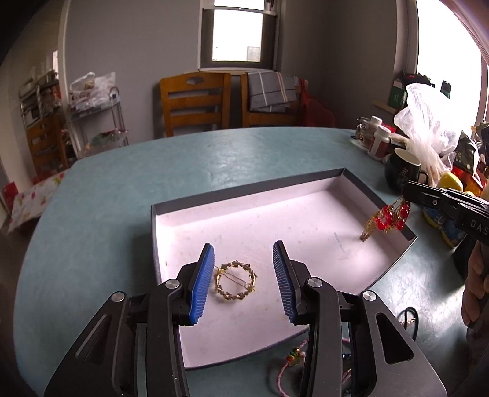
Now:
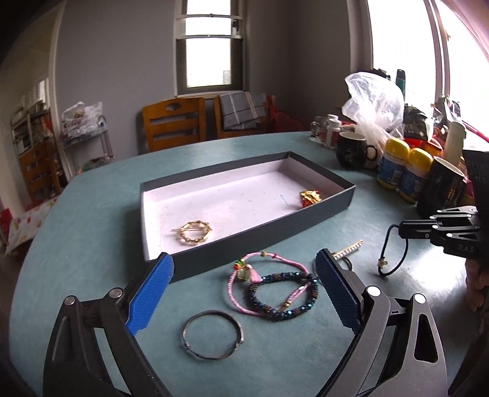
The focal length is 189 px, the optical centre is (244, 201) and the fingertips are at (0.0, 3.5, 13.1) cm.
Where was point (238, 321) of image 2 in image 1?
out of view
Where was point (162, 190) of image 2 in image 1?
[181, 213]
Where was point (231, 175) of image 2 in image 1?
[272, 195]
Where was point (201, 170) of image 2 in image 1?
[236, 189]
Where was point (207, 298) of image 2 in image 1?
[251, 386]
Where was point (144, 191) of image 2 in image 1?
[156, 215]
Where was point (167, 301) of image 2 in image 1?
[202, 386]
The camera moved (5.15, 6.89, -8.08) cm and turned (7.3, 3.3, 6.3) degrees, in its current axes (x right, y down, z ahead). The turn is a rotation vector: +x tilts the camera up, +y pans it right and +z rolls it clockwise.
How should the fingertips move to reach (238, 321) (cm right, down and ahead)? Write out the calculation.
In image 1: out of view, so can't triangulate
Depth by eye ≈ 14.0 cm
Right of the camera ≈ -0.6 cm
Down from the camera ≈ 10.4 cm
Offset = (right, down, depth) - fingertips = (-0.6, 10.4, 14.0) - (0.0, 3.5, 13.1) = (-0.6, 6.9, 0.9) cm
Between the fingers? no
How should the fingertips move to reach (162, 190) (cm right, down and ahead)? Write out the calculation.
In image 1: (181, 213)
Lens distortion: small
Without the rotation = (181, 213) rotated by (-7.3, -3.3, -6.3) degrees = (170, 246)
Disparity in y = 246 - 190 = 56 px
Pixels from centre = 246 - 201 = 45 px
Depth = (focal length * move down - pixels from centre * move ahead) / disparity = (189 * 6.89 - 45 * (-8.08)) / 56 = (1302.21 - (-363.6)) / 56 = 1665.81 / 56 = 29.7 cm
Right of the camera ≈ -13.9 cm
Down from the camera ≈ -2.0 cm
Offset = (right, down, depth) - fingertips = (-13.9, -2.0, 29.7) - (0.0, 3.5, 13.1) = (-13.9, -5.5, 16.6) cm
Between the fingers? no
